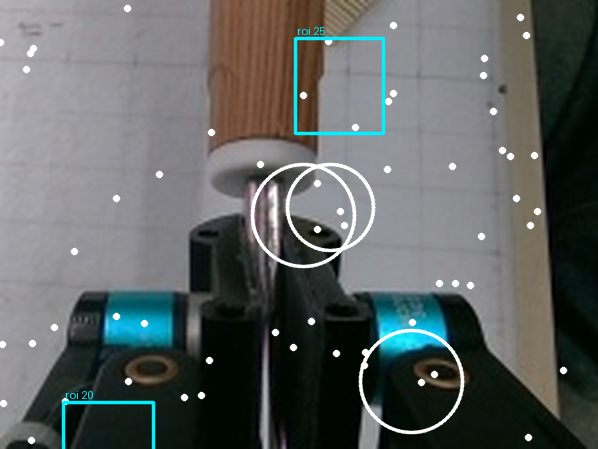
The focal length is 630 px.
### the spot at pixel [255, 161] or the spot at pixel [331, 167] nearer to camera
The spot at pixel [255, 161]

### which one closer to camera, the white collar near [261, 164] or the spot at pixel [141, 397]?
The spot at pixel [141, 397]

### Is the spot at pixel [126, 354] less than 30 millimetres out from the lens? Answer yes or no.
No

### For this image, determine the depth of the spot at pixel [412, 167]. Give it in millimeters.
Approximately 208 millimetres

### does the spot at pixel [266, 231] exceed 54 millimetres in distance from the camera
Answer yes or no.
Yes

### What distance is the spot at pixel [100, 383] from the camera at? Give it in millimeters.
Approximately 67 millimetres

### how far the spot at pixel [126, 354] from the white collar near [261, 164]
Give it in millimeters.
Approximately 32 millimetres

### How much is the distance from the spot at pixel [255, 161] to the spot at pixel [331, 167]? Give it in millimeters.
Approximately 119 millimetres

